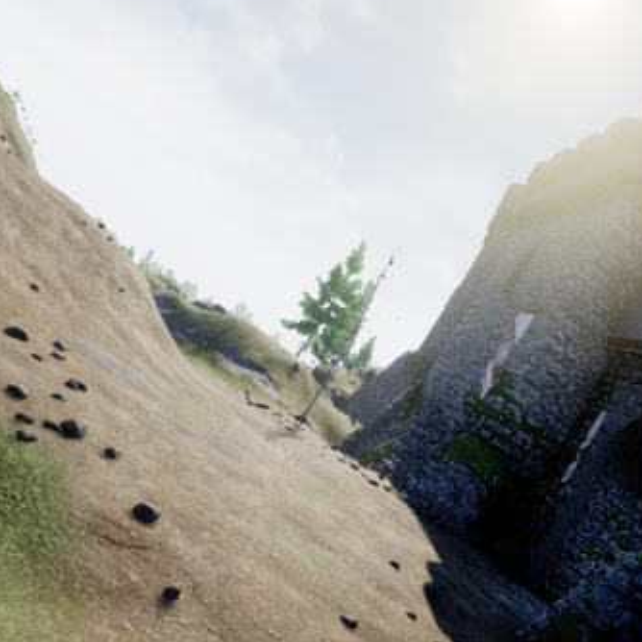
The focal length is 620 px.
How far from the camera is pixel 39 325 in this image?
1138 cm

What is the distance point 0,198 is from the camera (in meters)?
14.5

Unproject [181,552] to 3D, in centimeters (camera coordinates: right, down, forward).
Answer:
(-137, 233, 668)

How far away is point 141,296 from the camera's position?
17.4m

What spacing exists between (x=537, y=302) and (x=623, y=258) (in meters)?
3.59

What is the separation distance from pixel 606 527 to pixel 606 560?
39.5 inches

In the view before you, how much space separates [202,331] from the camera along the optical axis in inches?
1288

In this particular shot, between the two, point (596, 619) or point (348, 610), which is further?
point (596, 619)

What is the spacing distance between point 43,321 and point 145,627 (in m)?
7.52

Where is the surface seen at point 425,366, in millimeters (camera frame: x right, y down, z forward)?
(8833, 3599, 50271)

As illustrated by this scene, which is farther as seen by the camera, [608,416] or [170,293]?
[170,293]

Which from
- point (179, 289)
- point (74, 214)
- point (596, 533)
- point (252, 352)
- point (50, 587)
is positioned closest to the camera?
point (50, 587)

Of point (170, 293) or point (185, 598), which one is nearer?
point (185, 598)

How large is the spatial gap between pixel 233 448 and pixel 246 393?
49.3ft

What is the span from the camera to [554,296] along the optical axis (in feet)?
72.2

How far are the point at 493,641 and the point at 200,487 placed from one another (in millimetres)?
5685

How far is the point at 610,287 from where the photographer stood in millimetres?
21319

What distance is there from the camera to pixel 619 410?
757 inches

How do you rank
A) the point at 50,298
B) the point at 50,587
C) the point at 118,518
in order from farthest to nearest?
the point at 50,298, the point at 118,518, the point at 50,587

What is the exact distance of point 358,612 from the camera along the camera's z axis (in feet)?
26.2

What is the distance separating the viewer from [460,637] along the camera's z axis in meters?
9.52

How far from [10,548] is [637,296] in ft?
69.2

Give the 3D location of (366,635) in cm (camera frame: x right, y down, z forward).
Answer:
(58, 362, 742)
